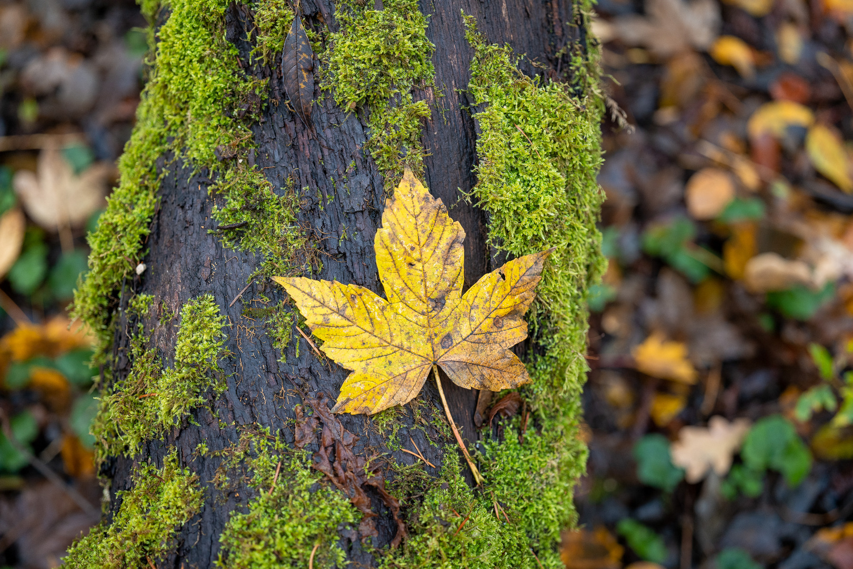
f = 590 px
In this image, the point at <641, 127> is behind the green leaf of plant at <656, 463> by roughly 0.105 m.
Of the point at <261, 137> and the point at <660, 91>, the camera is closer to the point at <261, 137>.
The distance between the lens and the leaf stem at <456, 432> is 0.248 m.
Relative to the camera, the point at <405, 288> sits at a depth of 0.242 m.
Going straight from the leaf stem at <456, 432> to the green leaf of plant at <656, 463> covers 0.295 m.
